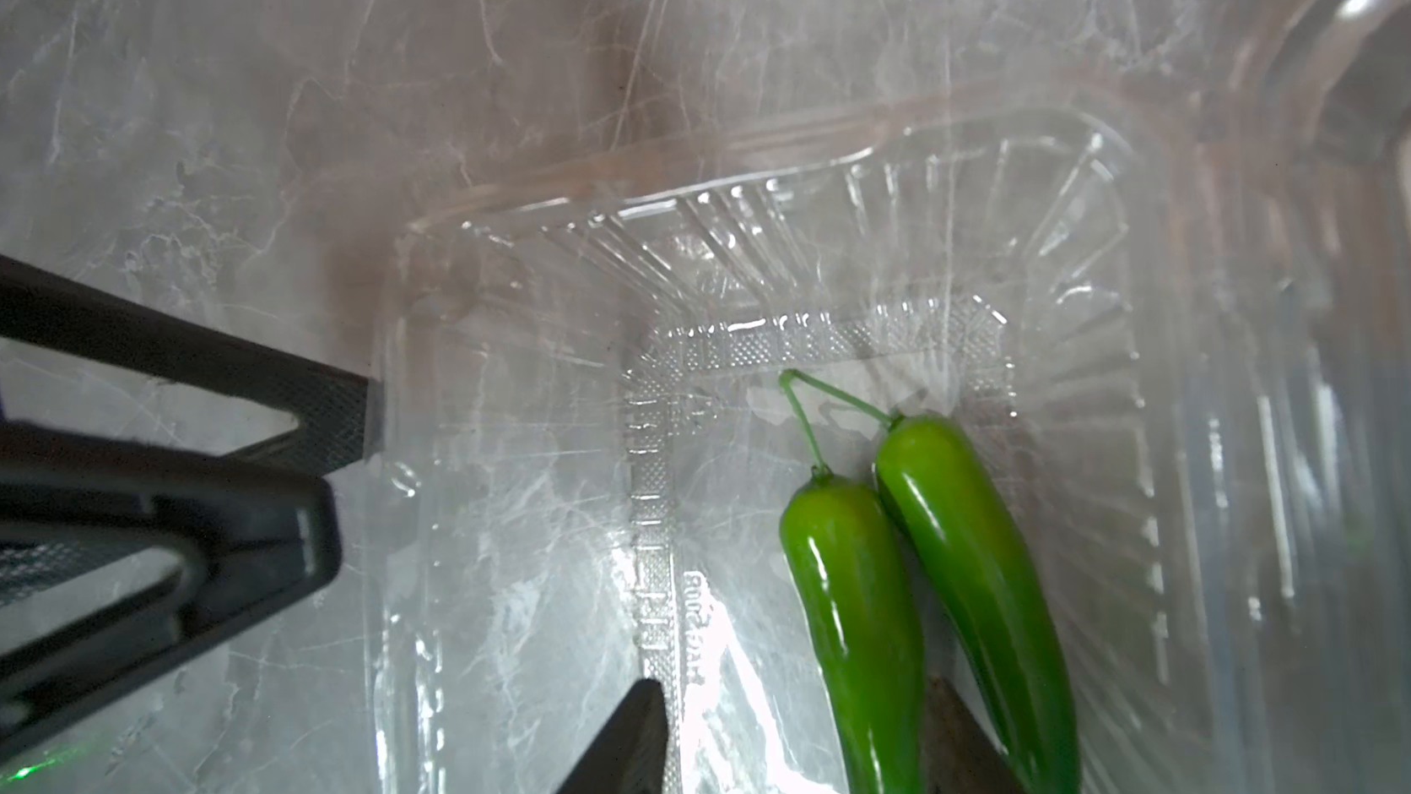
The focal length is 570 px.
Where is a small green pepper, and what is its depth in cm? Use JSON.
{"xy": [837, 536], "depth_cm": 11.3}
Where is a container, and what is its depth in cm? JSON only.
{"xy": [1271, 364], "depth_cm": 11.8}
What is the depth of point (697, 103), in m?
0.155
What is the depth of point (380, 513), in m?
0.172
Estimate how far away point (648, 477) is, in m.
0.150
